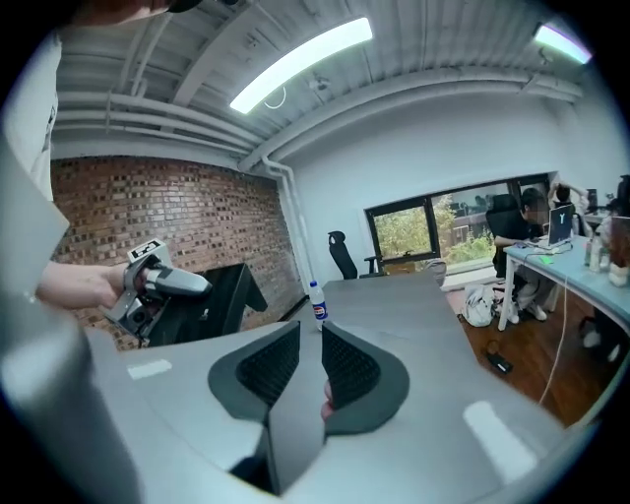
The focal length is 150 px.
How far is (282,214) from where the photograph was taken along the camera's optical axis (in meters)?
2.712

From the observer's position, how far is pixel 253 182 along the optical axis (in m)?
2.199

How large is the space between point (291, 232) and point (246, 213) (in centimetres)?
92.9

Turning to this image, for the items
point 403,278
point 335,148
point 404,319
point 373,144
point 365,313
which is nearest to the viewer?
point 404,319

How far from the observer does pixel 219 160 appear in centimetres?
166.3

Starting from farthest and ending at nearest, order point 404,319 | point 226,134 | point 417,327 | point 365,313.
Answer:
point 226,134
point 365,313
point 404,319
point 417,327

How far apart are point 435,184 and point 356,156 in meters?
1.188

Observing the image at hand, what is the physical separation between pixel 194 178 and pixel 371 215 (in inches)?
97.25

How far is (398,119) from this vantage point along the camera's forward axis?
5.151ft

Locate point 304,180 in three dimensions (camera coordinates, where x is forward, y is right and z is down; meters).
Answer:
(2.388, -0.157, -1.154)

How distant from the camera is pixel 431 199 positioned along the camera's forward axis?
1.798 m

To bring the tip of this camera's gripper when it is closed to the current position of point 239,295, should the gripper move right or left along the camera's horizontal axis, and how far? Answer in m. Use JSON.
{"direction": "left", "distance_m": 0.085}

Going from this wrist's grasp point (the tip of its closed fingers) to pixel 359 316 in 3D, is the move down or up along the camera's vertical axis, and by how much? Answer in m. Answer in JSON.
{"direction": "down", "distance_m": 0.282}

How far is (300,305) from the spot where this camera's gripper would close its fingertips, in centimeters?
271.1

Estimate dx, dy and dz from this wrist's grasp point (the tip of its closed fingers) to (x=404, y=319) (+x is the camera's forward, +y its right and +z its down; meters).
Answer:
(0.441, 0.394, 0.251)

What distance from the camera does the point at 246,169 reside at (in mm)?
1986

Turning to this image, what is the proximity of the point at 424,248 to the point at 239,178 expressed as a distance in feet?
9.876

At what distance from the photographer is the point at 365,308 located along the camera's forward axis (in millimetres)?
736

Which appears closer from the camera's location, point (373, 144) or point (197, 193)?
point (197, 193)

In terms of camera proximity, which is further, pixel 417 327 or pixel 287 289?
pixel 287 289

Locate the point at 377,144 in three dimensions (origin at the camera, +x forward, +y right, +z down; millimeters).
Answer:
(1794, 917, -1509)

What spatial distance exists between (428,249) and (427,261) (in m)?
0.270

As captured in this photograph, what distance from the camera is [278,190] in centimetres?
271.3

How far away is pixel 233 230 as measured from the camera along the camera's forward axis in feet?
5.806

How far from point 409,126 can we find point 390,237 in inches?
67.06

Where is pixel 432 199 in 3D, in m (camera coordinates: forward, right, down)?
(1.792, 1.746, -0.727)

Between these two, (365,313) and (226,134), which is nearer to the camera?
(365,313)
